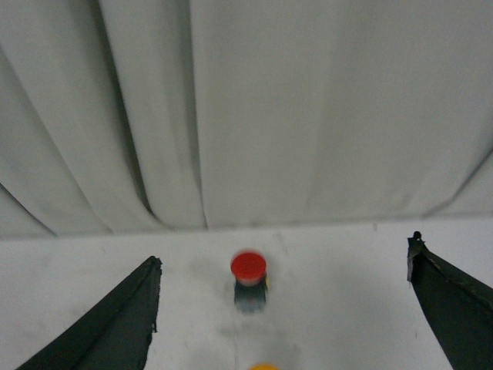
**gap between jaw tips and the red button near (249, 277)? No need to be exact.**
0.22 meters

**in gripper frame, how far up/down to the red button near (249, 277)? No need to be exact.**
down 0.16 meters

